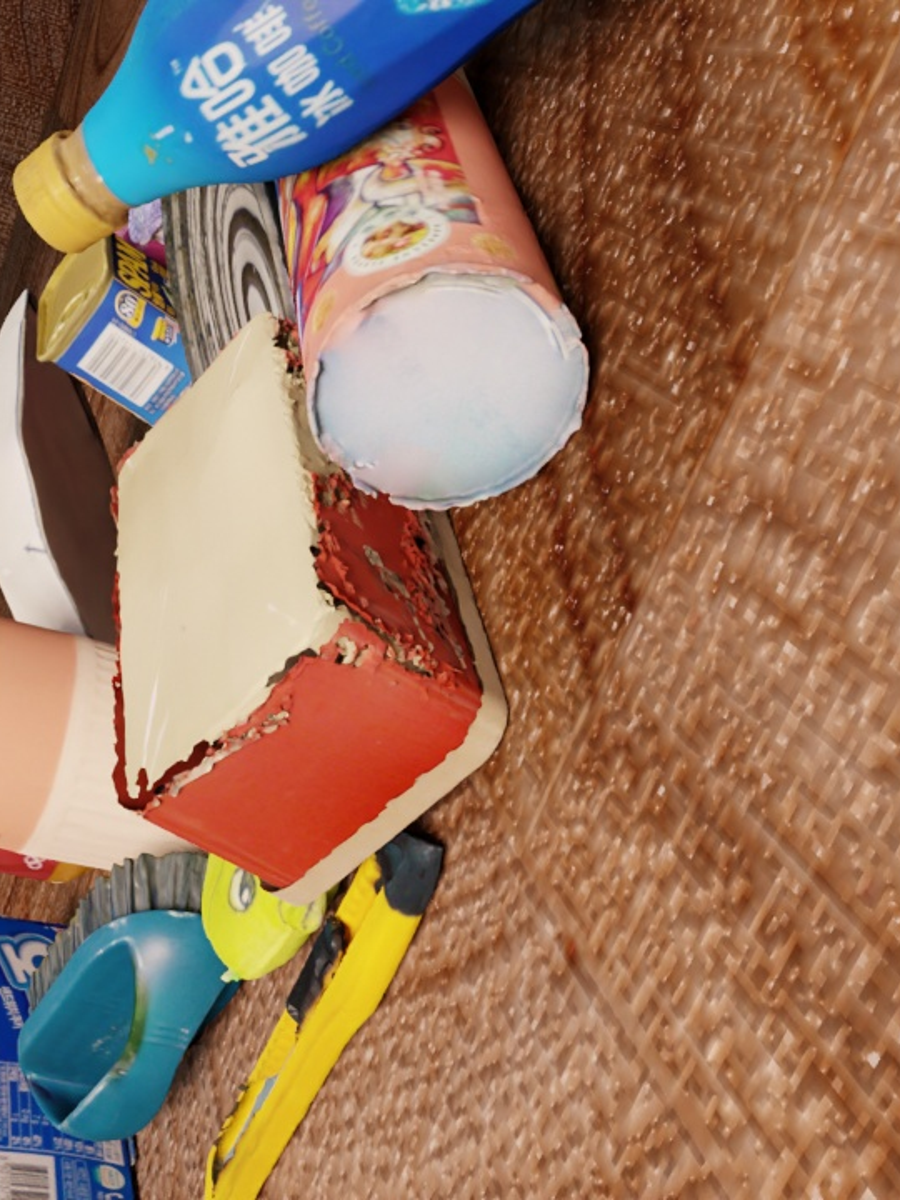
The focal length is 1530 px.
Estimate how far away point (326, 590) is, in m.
0.392
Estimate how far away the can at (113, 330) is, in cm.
74.9
